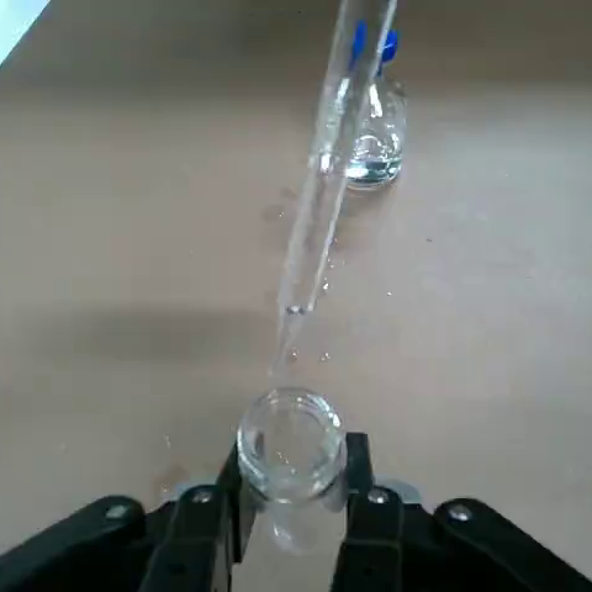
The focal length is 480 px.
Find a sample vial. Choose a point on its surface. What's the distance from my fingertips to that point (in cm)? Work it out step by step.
Where the fingertips would meet: pixel (304, 458), depth ≈ 15.6 cm
Sample vial: pixel (290, 459), depth ≈ 13.2 cm
Ahead = object depth - fingertip depth = 13.2 - 15.6 = -2.4 cm
Right of the fingertips ≈ -0.3 cm
Down from the fingertips ≈ -0.7 cm
Straight-line distance = √(ahead² + right² + down²) = √((-2.4)² + (-0.3)² + (-0.7)²) = 2.5 cm
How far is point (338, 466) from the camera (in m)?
0.129
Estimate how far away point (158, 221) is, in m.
0.378
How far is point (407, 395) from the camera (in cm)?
28.6
